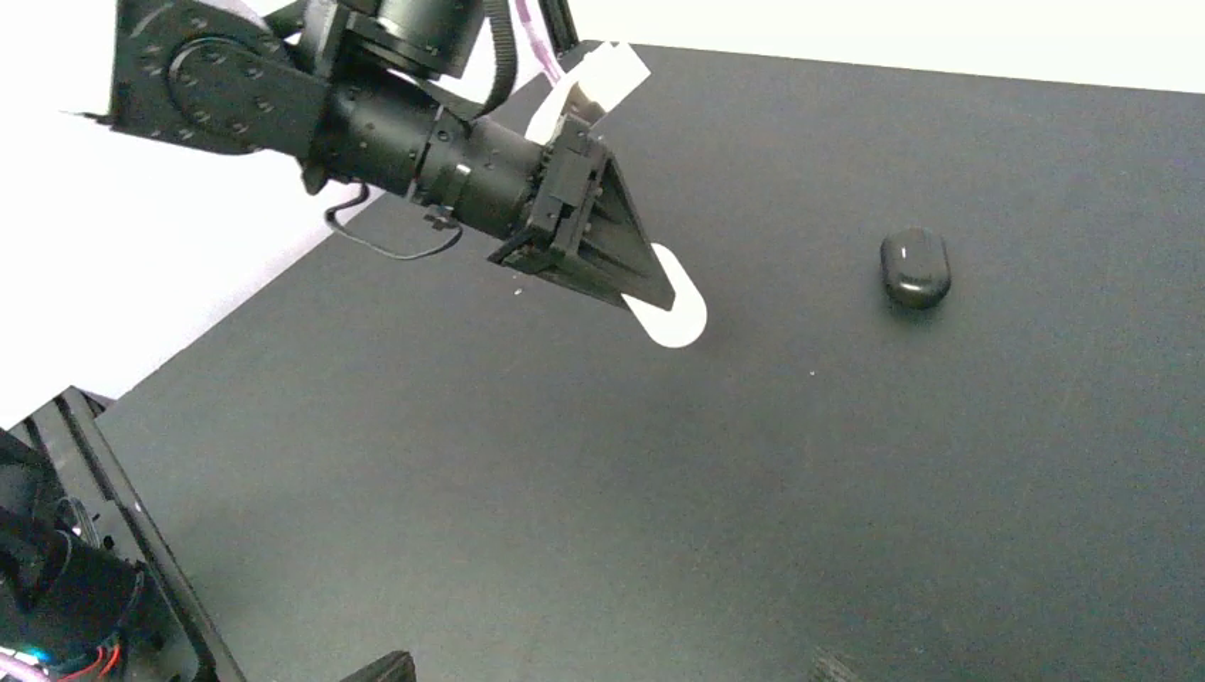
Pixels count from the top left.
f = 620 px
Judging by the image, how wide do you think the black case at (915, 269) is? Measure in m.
About 0.040 meters.
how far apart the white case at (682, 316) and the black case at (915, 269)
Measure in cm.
About 15.6 centimeters.
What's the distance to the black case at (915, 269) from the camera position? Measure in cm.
About 38.7 centimeters.
